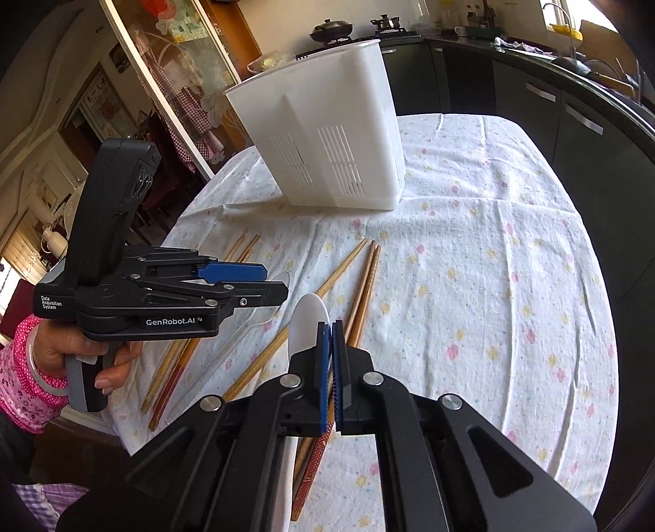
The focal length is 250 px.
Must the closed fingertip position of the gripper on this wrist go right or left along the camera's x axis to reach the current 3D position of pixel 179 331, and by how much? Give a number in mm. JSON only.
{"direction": "left", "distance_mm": 75}

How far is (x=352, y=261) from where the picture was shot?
0.709 ft

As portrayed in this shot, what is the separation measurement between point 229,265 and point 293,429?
0.515ft

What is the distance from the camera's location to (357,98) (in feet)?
0.489

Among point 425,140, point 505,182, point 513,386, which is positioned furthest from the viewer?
point 425,140

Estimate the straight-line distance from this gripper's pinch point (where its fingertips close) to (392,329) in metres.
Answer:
0.061

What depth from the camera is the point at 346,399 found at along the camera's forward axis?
0.073 meters

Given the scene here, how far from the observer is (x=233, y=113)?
1.290m

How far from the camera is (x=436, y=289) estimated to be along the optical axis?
17.4 cm

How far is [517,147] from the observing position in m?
0.238

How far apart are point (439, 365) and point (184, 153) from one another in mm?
1593

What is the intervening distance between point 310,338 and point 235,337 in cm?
11.3

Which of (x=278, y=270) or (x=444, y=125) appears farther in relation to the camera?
(x=444, y=125)

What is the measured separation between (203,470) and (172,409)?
201mm

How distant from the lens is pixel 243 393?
173mm

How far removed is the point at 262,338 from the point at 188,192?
1.854 metres

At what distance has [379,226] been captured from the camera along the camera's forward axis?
0.735 ft

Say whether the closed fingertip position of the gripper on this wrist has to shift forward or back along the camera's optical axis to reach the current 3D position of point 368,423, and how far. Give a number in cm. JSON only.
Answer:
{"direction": "back", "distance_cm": 6.2}

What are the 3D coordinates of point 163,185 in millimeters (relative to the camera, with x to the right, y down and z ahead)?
(-1244, -655, 1574)

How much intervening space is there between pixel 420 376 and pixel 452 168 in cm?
22.9

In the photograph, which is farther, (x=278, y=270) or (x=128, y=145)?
(x=278, y=270)

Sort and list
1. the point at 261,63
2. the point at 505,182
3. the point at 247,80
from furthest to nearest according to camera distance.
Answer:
1. the point at 261,63
2. the point at 505,182
3. the point at 247,80

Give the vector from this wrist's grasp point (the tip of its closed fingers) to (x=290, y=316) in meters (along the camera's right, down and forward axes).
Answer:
(-0.030, 0.002, 0.074)

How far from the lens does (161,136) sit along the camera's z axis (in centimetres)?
121.9

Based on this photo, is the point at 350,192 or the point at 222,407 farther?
the point at 350,192

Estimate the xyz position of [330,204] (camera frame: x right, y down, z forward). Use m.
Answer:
(0.006, -0.070, 0.261)

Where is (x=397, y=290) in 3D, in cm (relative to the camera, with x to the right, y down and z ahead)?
(5.5, 1.5, 18.6)
